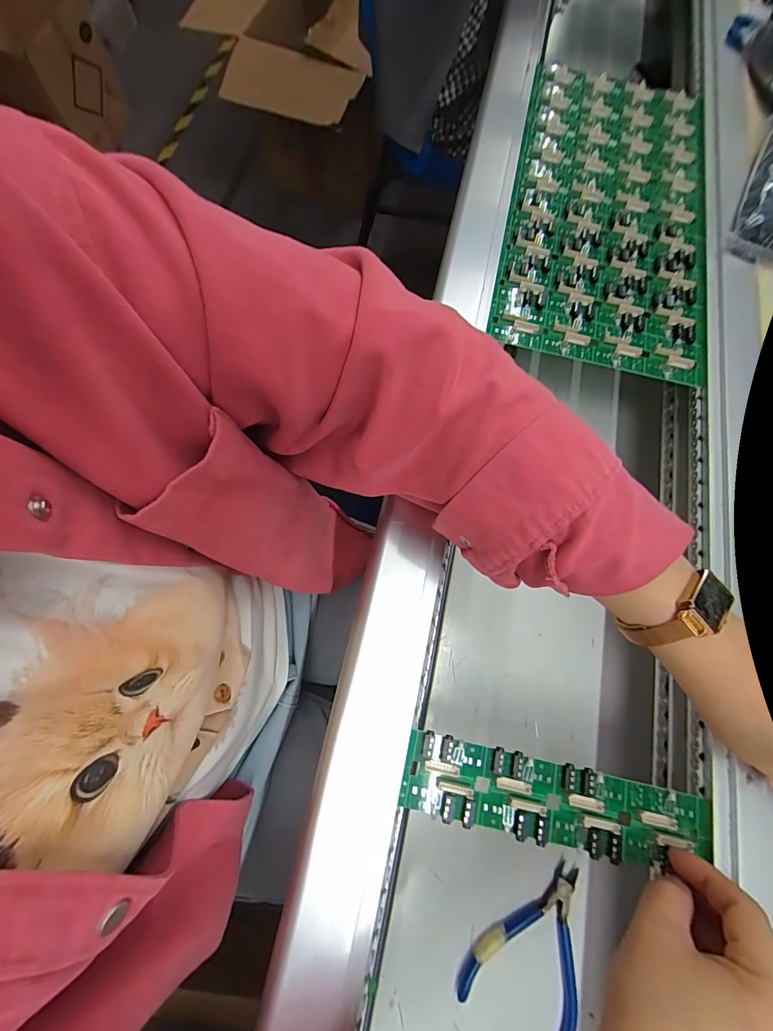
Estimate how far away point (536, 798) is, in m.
0.236
